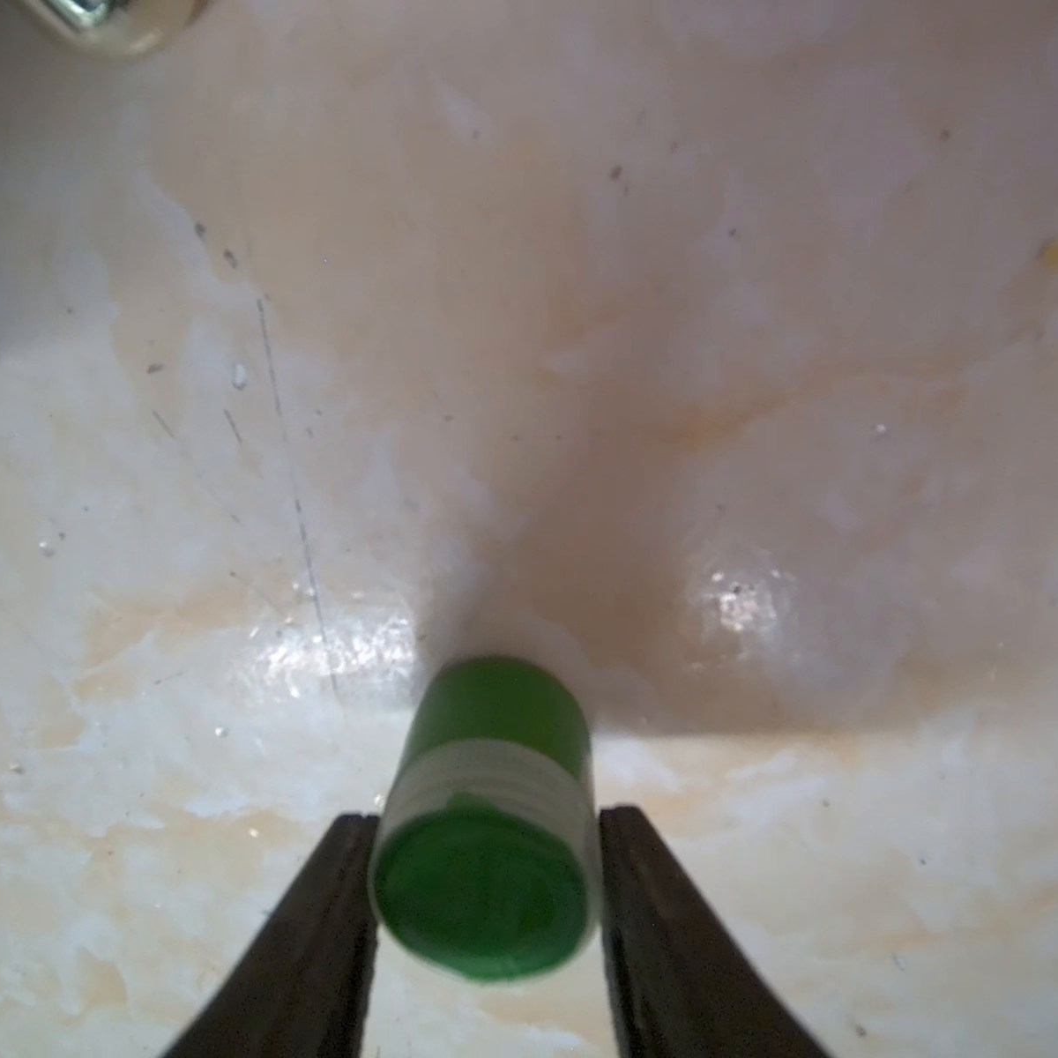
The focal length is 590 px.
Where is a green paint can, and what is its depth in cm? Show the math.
Pixel: (484, 868)
Edge pixels: (380, 827), (594, 812)
Apparent size = sqrt((594 - 380)**2 + (827 - 812)**2) = 215 px
Actual size ~ 3.0 cm
Distance = focal length * actual size / apparent size = 590 * 3.0 / 215 = 8.2 cm
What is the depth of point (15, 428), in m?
0.108
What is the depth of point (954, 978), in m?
0.120
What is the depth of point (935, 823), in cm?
10.9
